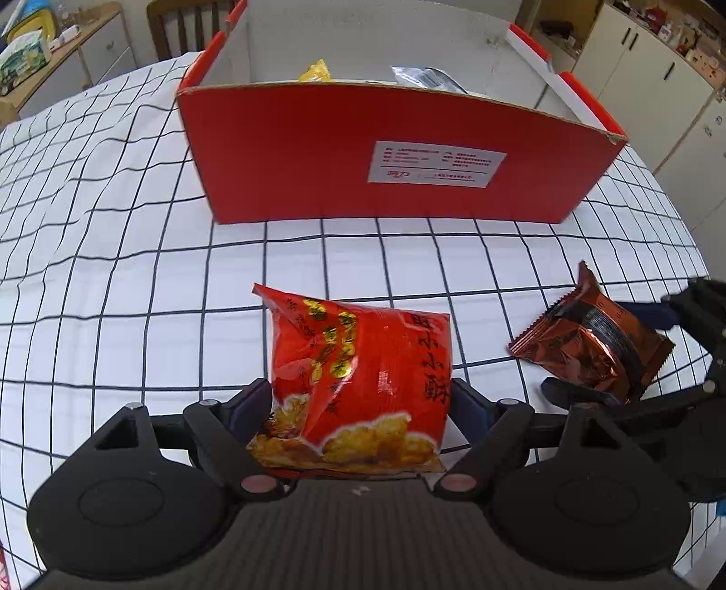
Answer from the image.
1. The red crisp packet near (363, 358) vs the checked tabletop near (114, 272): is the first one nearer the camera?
Yep.
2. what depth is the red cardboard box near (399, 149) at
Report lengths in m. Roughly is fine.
Around 0.17 m.
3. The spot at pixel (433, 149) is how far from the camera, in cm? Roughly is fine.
Roughly 17 cm from the viewpoint.
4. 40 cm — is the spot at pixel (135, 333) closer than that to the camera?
Yep.
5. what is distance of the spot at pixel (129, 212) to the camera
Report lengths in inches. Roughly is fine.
Its depth is about 8 in.
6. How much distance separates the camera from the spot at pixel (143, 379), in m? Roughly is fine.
About 0.17 m from the camera.
